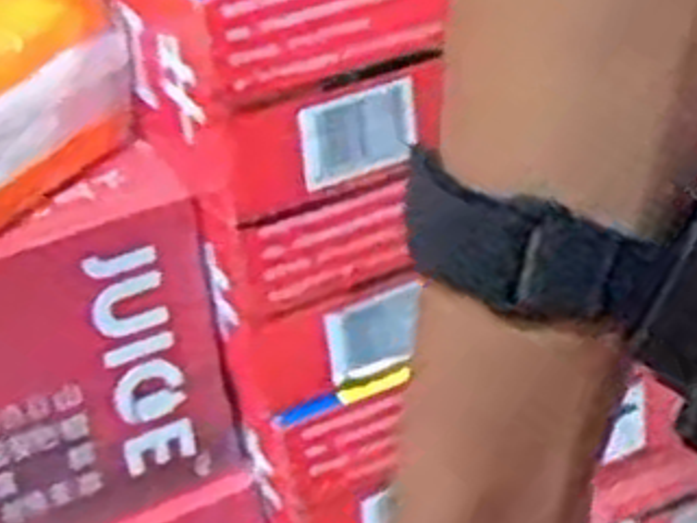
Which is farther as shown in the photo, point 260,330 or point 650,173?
point 260,330

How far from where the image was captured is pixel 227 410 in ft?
2.205

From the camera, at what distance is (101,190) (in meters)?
0.631

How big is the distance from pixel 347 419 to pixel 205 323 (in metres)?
0.074

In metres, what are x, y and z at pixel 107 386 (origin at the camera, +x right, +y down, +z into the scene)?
(-0.102, 0.053, 0.636)

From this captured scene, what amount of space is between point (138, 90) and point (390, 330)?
0.492 ft

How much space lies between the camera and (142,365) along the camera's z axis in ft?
2.099

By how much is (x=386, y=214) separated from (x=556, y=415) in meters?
0.277

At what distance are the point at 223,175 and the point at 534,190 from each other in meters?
0.302

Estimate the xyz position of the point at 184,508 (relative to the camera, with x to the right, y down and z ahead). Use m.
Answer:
(-0.074, 0.110, 0.676)

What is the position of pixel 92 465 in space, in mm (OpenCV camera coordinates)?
(-110, 87, 650)

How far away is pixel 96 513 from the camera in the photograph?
2.171 ft

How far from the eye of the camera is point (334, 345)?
2.089 ft

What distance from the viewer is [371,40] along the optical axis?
0.576m

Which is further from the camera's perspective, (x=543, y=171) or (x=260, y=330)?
(x=260, y=330)

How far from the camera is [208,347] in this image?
654 mm

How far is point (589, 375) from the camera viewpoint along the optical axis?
0.347 meters

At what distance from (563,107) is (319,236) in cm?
29.6

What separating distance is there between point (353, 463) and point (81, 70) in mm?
206

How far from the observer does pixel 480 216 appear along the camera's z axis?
339 millimetres
